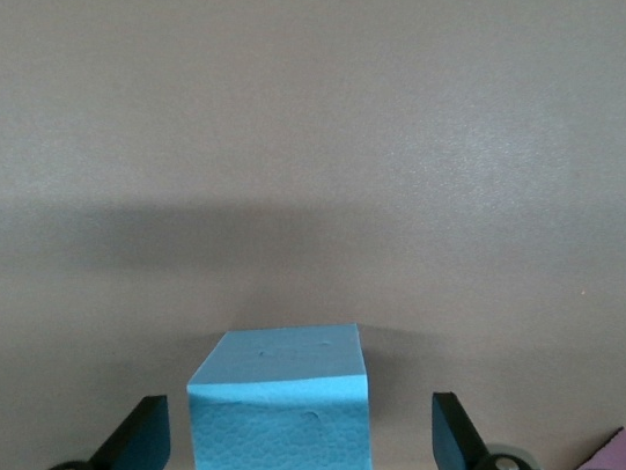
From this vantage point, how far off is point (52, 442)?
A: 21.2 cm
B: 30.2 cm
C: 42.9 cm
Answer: A
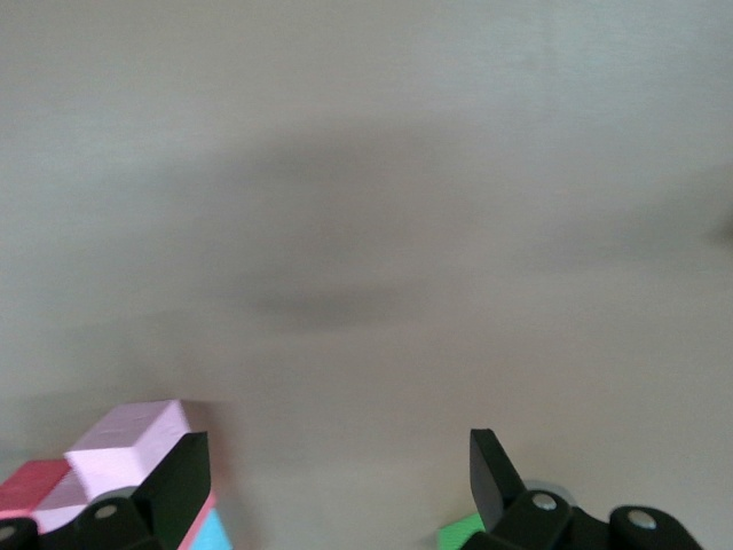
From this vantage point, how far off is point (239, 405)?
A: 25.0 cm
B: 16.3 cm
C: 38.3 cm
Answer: C
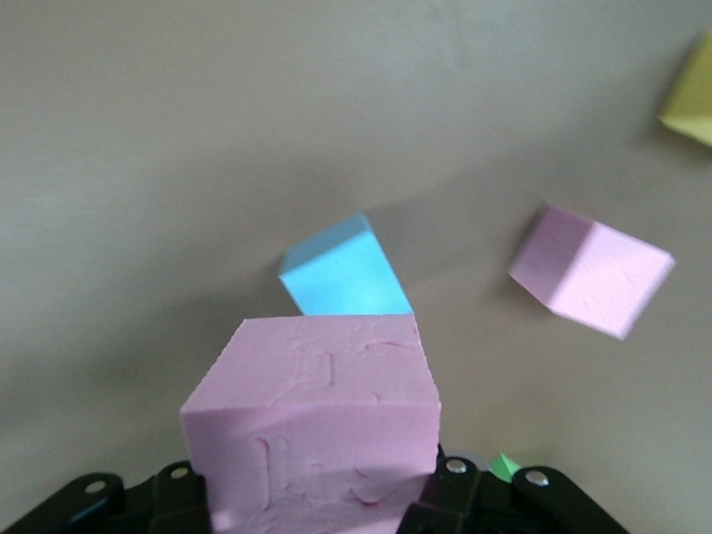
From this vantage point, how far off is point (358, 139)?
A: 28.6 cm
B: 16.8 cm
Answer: A
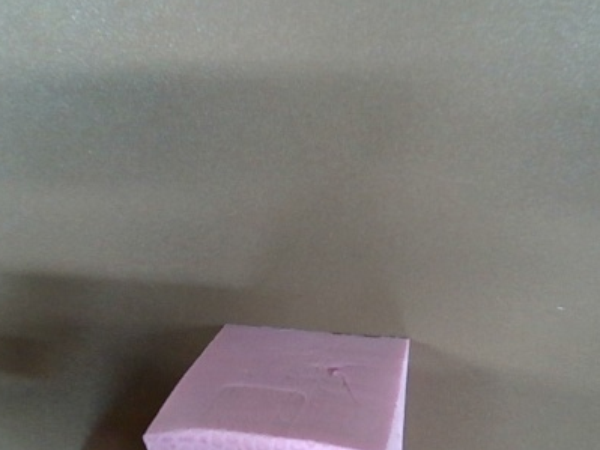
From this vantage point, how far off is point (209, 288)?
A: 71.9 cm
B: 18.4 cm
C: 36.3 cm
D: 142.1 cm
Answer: B
